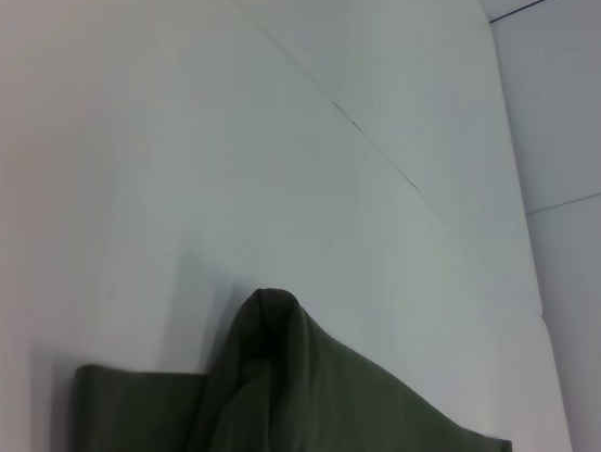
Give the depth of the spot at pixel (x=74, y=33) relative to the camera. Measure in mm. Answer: 294 millimeters
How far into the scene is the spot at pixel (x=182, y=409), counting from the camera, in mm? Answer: 282 millimeters
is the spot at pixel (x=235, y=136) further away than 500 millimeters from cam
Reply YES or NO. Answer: NO
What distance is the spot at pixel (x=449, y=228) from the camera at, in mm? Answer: 708 millimeters
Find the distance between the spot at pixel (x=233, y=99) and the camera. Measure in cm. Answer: 40 centimeters
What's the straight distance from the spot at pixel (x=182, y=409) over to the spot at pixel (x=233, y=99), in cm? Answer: 19 centimeters
